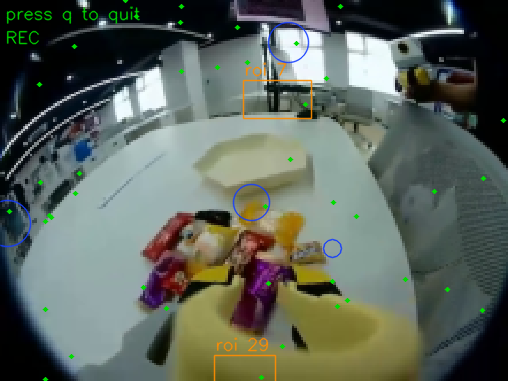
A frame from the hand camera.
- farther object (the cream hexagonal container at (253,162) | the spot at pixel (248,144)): The spot at pixel (248,144)
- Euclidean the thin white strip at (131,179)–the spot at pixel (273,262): 0.44 metres
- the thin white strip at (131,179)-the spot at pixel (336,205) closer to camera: The spot at pixel (336,205)
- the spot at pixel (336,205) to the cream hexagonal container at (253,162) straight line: 0.18 metres
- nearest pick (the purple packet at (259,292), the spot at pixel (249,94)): The purple packet at (259,292)
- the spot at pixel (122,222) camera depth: 0.22 metres
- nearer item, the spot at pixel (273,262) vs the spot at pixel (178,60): The spot at pixel (273,262)
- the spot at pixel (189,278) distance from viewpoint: 0.13 metres
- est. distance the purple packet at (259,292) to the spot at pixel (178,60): 4.53 metres
